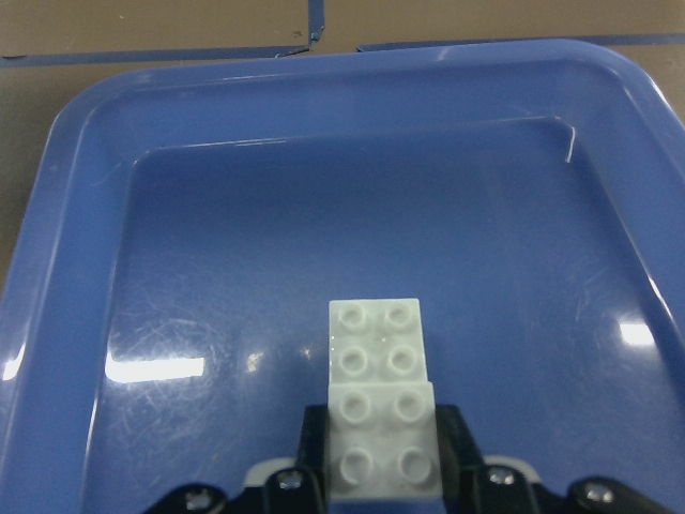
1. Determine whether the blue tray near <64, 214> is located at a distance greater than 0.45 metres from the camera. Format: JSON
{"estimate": false}
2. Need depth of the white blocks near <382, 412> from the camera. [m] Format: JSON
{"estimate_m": 0.145}
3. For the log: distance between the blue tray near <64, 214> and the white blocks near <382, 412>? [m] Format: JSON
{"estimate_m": 0.140}
